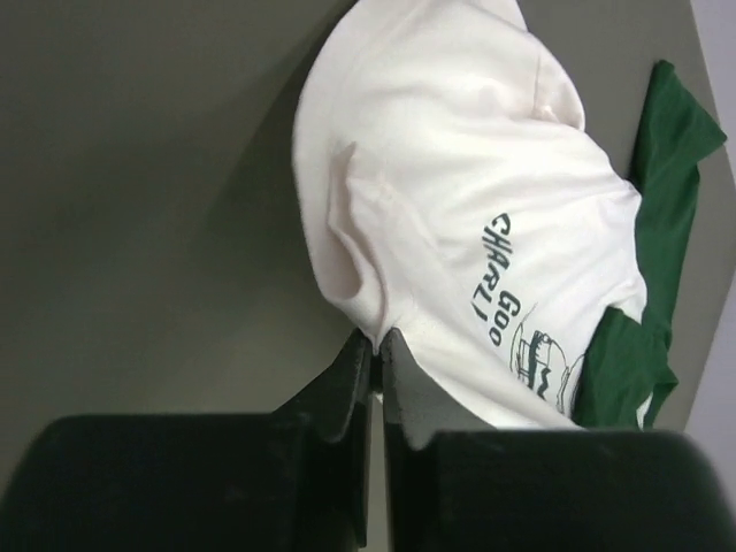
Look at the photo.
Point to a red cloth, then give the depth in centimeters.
not visible
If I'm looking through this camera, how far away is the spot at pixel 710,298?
72.3 cm
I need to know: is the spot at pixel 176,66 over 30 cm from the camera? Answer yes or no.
no
